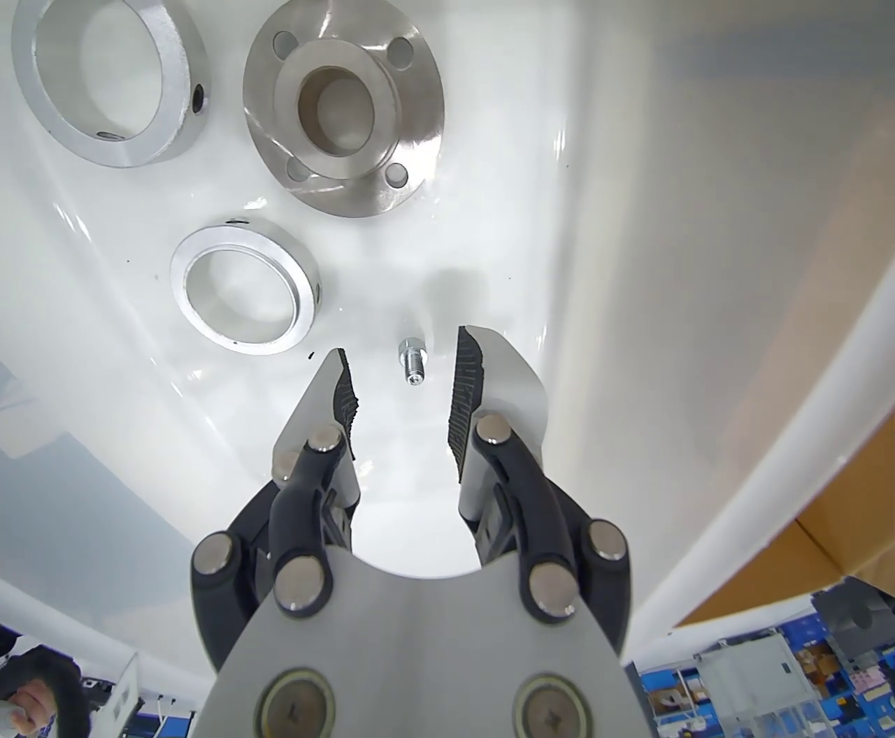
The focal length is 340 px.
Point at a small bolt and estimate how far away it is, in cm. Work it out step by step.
Pixel: (409, 362)
Edges: (412, 337), (412, 385)
Apparent span = 385 - 337 = 48 px
Actual span ≈ 2.1 cm
Distance from the camera = focal length × actual span / apparent span = 340 × 2.1 / 48 = 14.9 cm
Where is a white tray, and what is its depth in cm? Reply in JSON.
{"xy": [770, 481], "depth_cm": 5.6}
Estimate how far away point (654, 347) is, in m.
0.128
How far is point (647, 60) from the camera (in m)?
0.086
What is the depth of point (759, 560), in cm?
24.5
